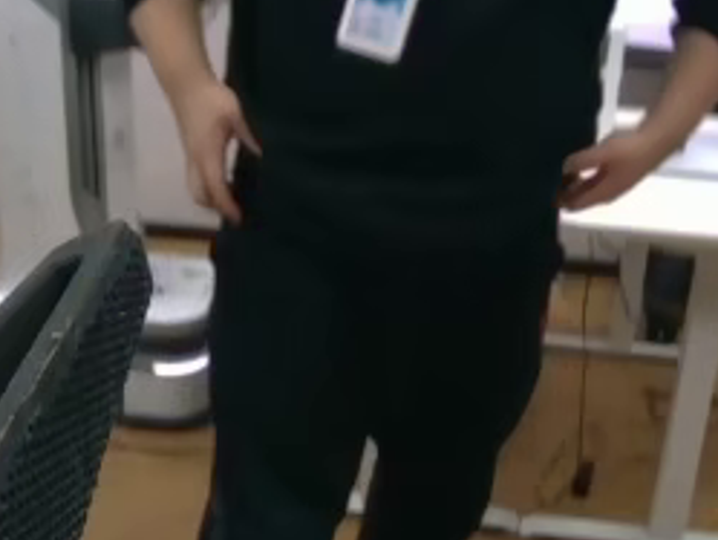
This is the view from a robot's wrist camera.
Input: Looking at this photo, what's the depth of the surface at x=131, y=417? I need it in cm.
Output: Depth: 226.8 centimeters.
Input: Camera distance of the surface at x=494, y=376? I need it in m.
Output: Maybe 1.031 meters.
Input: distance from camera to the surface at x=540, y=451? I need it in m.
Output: 2.218 meters, roughly.
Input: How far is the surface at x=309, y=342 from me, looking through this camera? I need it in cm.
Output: Approximately 98.9 centimeters.
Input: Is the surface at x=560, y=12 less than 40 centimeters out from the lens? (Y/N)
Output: N
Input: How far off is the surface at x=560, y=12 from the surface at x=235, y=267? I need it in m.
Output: approx 0.422 meters
